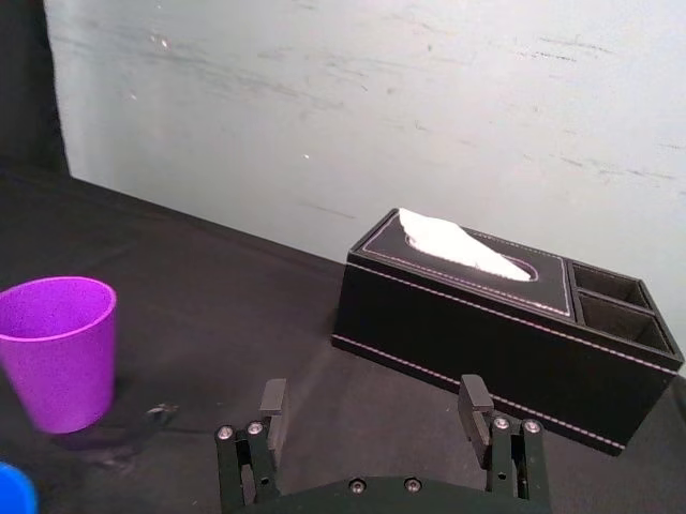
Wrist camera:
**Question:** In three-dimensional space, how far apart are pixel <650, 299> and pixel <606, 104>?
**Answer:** approx. 33.2 centimetres

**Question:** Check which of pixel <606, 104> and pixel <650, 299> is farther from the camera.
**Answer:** pixel <606, 104>

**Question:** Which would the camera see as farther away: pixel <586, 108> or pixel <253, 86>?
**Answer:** pixel <253, 86>

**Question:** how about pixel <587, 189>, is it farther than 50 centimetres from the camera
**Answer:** yes

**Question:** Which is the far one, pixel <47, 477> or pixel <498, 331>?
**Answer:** pixel <498, 331>

